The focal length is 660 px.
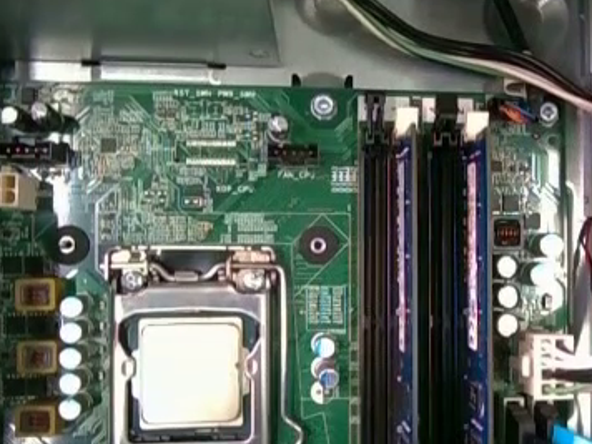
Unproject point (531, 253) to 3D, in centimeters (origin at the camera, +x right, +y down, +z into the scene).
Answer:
(7.5, 1.0, 20.1)

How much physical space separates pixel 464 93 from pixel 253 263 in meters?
0.086

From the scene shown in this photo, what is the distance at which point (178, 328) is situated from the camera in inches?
7.87

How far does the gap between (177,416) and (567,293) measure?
12.7 cm

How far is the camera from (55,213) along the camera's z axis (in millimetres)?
210

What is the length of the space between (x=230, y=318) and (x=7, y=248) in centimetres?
7.0

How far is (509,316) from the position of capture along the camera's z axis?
19.3cm

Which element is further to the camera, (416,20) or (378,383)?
(416,20)

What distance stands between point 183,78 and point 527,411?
5.90 inches

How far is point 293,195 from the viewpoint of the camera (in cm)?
20.8

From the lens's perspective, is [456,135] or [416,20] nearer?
[456,135]

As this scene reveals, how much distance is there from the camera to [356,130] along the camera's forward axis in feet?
0.685

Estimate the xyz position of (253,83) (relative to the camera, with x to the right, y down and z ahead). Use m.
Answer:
(-0.013, -0.045, 0.219)

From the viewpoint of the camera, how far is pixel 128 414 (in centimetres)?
20.0

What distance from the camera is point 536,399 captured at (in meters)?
0.180

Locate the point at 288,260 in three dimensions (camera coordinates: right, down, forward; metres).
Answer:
(-0.002, 0.012, 0.207)

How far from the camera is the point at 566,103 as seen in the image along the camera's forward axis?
0.209 meters

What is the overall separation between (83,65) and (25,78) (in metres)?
0.019

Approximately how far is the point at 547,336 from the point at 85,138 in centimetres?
15.0

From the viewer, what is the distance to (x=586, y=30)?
218 millimetres
